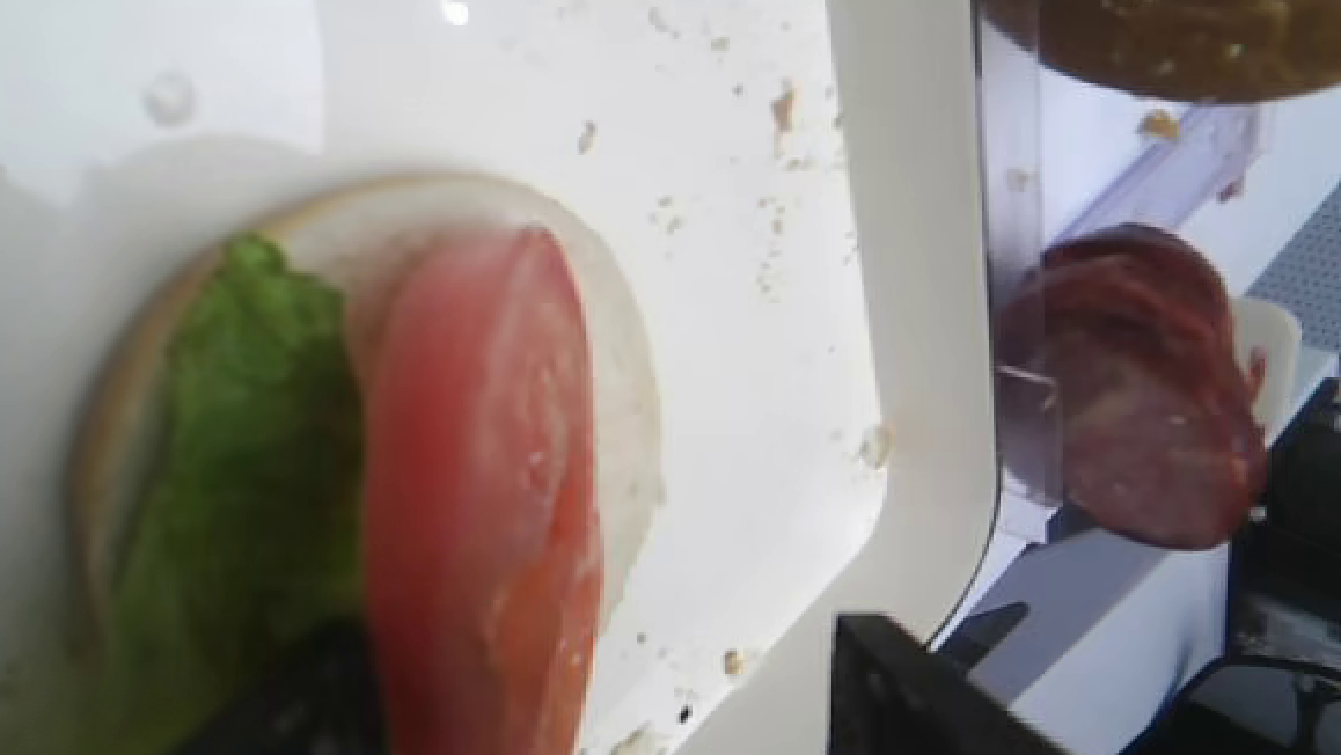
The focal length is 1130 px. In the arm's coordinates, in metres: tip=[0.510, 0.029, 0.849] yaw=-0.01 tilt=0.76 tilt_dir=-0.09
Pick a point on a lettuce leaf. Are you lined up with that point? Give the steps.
Lettuce leaf: at (239, 489)
Spot straight below the gripper: (384, 551)
Offset right in the image ≈ -0.019 m
Offset up in the image ≈ 0.016 m
Image right, in the arm's axes = (cos(yaw), sin(yaw)) = (cos(-0.01), sin(-0.01)) = (1.000, -0.010)
Image up, in the arm's axes = (-sin(yaw), cos(yaw)) = (0.010, 1.000)
Move = offset right * image right + offset up * image up = -0.019 * (1.000, -0.010) + 0.016 * (0.010, 1.000) = (-0.019, 0.016) m
Goal = tip + move = (0.510, 0.029) + (-0.019, 0.016) = (0.491, 0.045) m
Length of the move = sqrt((-0.019)^2 + 0.016^2) = 0.025 m
Lined up (within 0.02 m)? 0.025 >= 0.02, so no
